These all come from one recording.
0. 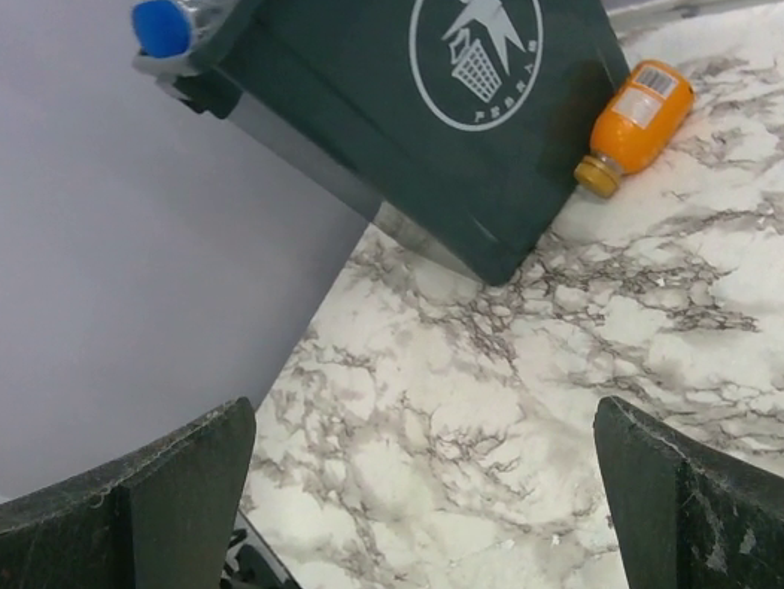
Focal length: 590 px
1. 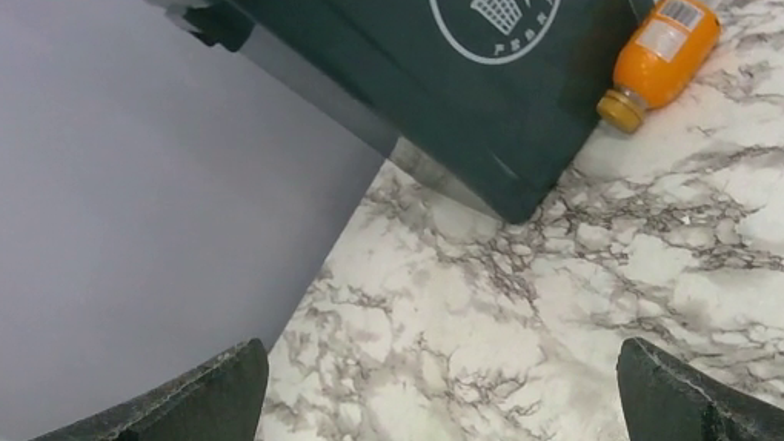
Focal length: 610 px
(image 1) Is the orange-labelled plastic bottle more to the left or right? right
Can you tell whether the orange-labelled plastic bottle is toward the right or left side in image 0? right
